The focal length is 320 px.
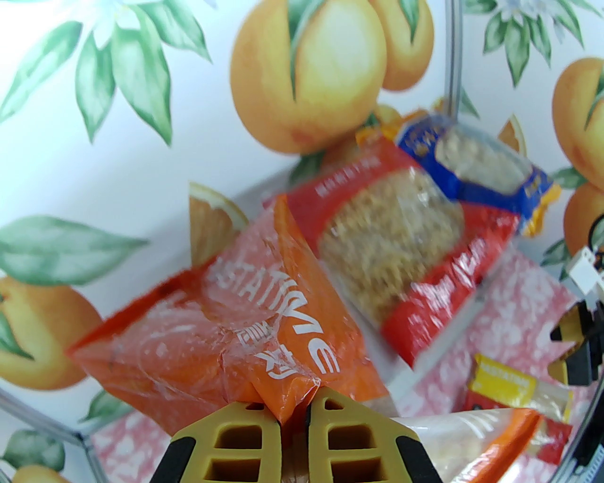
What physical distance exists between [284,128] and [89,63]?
30.2cm

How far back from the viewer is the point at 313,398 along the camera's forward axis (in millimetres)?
80

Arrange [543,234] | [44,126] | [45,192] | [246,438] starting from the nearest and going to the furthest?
[246,438] → [44,126] → [45,192] → [543,234]

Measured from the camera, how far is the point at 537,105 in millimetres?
478

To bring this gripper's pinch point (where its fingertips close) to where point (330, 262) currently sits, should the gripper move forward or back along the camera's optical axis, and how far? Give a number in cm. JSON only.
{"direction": "forward", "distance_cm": 17.1}

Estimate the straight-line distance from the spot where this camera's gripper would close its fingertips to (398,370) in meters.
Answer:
0.162

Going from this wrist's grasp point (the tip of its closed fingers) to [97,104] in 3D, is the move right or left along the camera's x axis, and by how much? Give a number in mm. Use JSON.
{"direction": "left", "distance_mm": 217}

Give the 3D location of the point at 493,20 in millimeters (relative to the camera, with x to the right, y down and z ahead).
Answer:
(437, -485, 435)

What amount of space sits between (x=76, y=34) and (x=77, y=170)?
0.550 ft

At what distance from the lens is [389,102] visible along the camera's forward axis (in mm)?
564

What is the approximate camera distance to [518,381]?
0.437 meters

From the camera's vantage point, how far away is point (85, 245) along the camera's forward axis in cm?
36.0

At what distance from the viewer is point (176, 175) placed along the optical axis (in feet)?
1.308

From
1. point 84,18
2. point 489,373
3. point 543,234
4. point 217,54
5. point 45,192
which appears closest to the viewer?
point 84,18

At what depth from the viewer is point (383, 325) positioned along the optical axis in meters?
0.225

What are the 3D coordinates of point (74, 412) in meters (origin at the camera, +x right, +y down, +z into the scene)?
(-0.473, 0.366, 0.479)

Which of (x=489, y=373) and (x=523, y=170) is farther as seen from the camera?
(x=489, y=373)

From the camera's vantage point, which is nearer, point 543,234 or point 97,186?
point 97,186

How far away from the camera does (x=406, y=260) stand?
0.800 ft

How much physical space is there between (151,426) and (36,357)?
271 millimetres

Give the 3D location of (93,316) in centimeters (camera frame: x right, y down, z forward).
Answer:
(-31.7, 11.6, 41.9)

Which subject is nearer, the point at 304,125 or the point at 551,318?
the point at 304,125

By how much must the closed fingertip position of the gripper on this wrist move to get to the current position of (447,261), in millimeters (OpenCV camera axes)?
(128, -31, 140)

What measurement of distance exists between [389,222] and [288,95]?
0.271 meters

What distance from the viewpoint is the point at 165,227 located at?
1.410ft

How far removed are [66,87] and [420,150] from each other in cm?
42.0

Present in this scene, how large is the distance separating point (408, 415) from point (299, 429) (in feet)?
1.712
